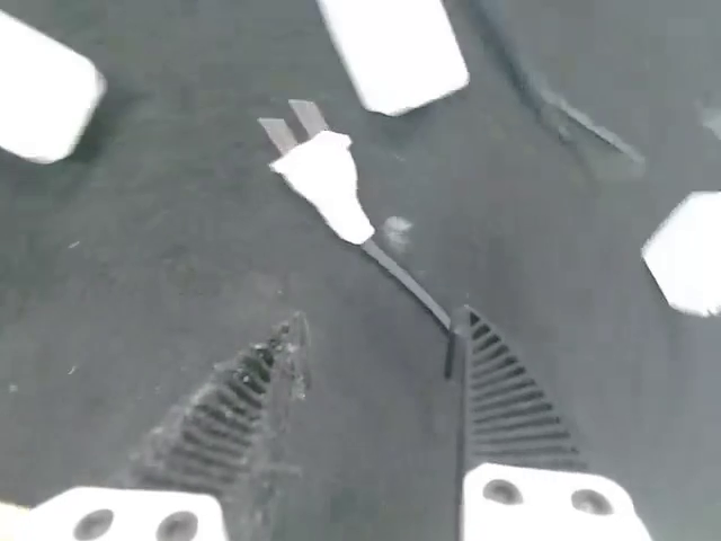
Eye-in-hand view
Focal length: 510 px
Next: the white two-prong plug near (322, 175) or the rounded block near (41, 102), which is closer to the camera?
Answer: the rounded block
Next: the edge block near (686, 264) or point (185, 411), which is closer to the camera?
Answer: point (185, 411)
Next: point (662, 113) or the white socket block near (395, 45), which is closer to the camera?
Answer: the white socket block near (395, 45)
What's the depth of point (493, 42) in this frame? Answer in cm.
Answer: approx. 22 cm
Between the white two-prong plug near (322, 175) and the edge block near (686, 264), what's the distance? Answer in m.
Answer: approx. 0.20 m
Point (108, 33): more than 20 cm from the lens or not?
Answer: nope
